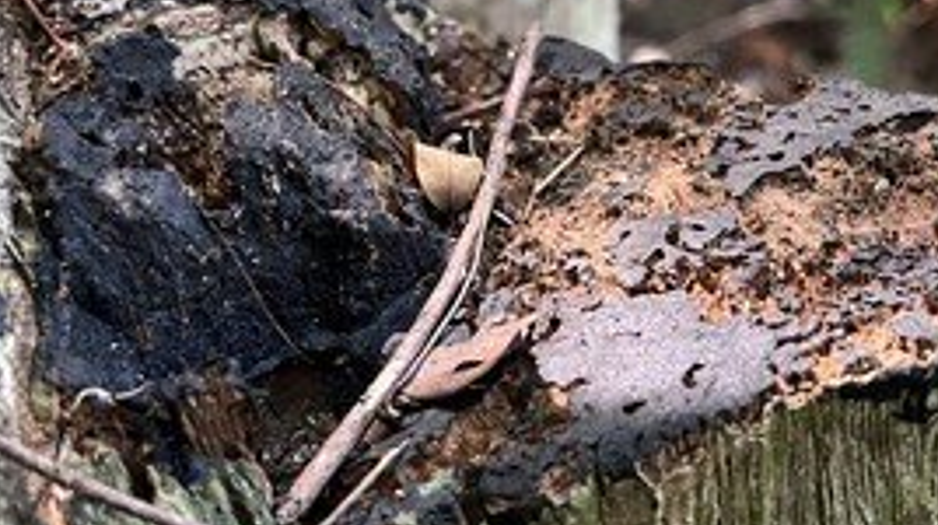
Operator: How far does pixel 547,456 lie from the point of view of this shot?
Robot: It's roughly 39.8 cm from the lens.
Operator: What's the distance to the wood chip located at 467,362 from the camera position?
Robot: It's 41.1 cm away.
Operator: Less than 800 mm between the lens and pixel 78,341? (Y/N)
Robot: Y
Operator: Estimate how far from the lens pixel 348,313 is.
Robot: Roughly 42.3 cm from the viewpoint.
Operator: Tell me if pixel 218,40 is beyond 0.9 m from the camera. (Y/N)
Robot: N
